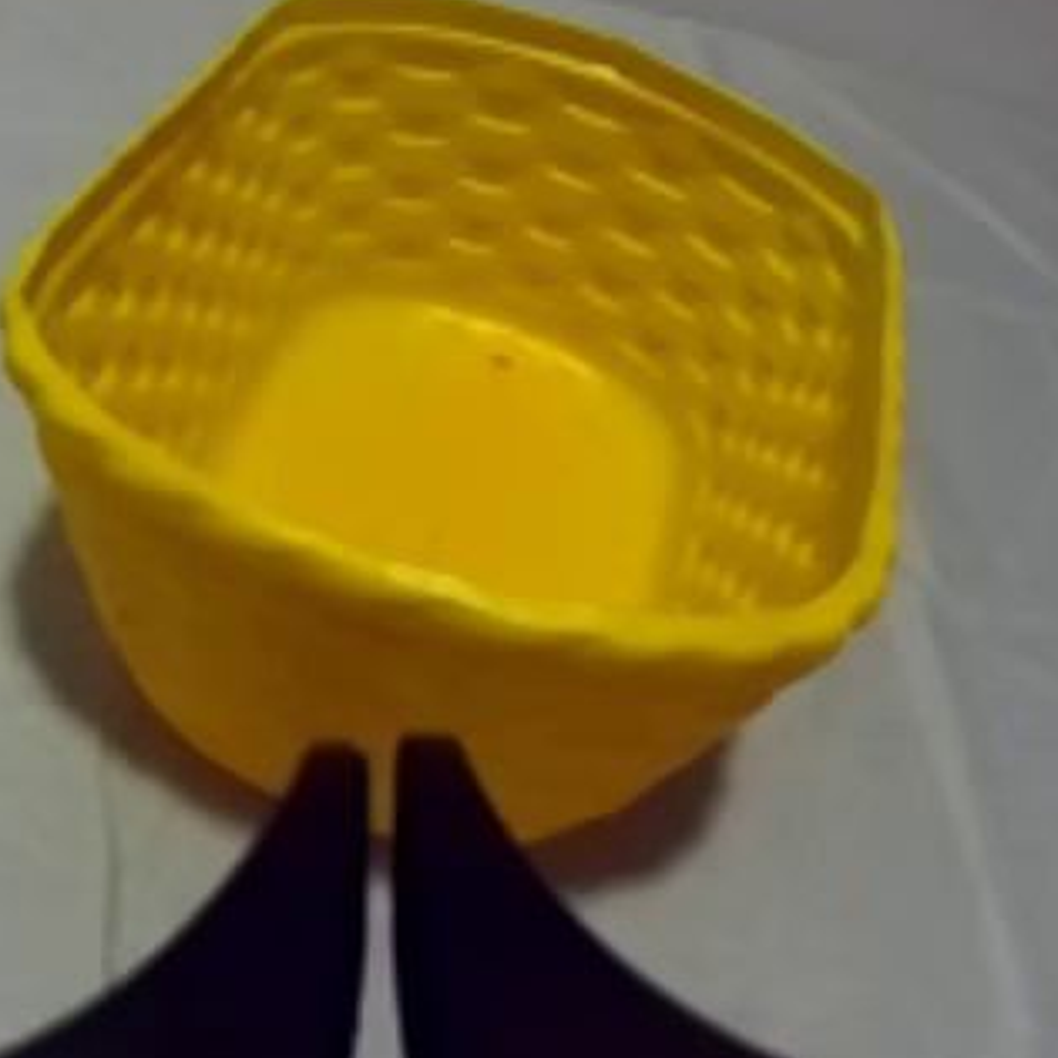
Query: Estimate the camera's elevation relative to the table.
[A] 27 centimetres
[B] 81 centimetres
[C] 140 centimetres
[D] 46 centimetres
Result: [A] 27 centimetres
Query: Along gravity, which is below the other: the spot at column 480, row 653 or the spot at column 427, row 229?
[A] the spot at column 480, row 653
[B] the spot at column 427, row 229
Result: [B] the spot at column 427, row 229
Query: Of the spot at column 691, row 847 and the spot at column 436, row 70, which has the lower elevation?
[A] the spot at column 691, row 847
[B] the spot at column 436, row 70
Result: [A] the spot at column 691, row 847
